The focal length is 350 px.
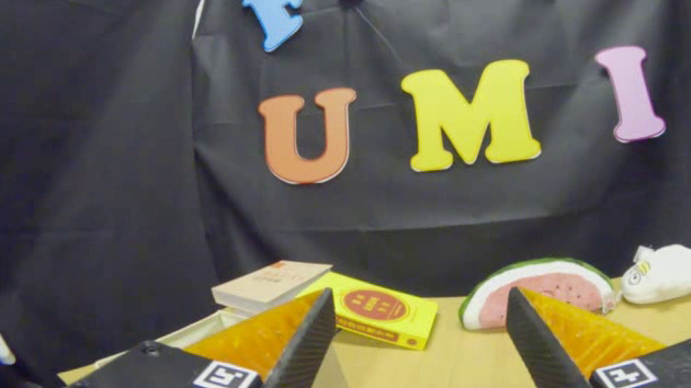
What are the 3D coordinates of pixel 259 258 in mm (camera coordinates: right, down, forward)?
(-300, 256, 1171)

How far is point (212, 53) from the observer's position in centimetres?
113.0

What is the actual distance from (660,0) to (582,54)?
1.199 feet

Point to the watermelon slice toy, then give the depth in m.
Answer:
[547, 284], 0.569 m

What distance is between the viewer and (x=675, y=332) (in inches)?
13.91

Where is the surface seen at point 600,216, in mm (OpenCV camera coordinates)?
(672, 101, 777)

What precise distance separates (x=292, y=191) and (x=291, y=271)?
32.4 centimetres

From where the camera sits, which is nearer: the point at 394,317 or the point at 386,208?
the point at 394,317

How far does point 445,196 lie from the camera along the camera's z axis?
0.933 metres

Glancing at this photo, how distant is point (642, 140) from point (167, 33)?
1.602 m

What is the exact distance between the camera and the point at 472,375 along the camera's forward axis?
18.89 inches

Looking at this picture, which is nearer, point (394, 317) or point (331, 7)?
point (394, 317)

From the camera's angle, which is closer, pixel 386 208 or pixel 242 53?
pixel 386 208

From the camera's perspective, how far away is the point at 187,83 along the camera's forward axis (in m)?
1.156

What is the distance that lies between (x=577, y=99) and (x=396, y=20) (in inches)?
23.39

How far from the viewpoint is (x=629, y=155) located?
2.356 ft

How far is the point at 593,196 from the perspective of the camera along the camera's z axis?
773mm

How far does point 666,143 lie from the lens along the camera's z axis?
0.666m
